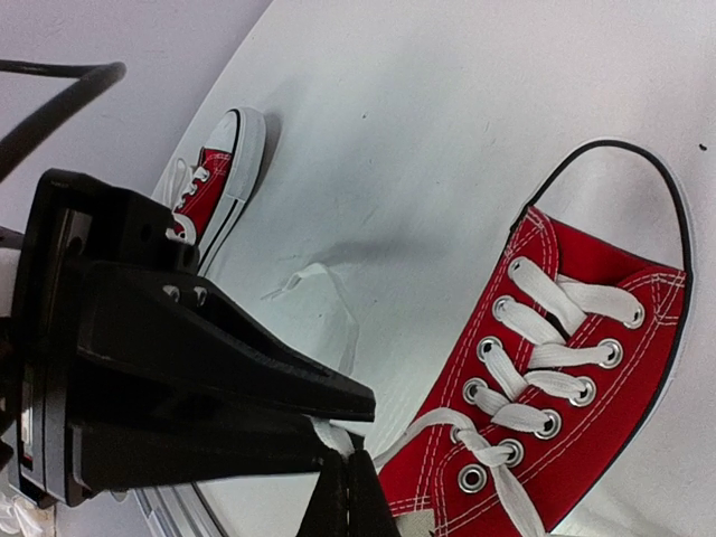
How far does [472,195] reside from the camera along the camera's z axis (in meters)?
0.205

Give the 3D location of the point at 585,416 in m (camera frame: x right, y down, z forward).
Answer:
(0.077, 0.048, 0.104)

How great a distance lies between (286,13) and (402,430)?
50.1cm

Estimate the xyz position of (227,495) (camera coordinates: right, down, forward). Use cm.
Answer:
(-9.4, 17.4, 25.2)

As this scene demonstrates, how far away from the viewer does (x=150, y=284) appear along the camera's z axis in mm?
87

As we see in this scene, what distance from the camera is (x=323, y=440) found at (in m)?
0.101

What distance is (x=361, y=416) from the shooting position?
10.2 cm

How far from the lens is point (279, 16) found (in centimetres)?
44.6

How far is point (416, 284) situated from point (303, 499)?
15.2cm

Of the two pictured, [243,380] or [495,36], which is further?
[495,36]

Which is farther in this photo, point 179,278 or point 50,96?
point 50,96

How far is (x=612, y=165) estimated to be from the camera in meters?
0.119

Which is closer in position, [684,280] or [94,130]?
[684,280]

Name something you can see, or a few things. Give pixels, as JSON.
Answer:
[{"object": "white lace", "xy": [440, 416]}]

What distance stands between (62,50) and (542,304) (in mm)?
582

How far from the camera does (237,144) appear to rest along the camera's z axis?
1.005ft

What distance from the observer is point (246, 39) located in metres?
0.483

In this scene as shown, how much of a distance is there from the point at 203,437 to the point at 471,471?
85 mm
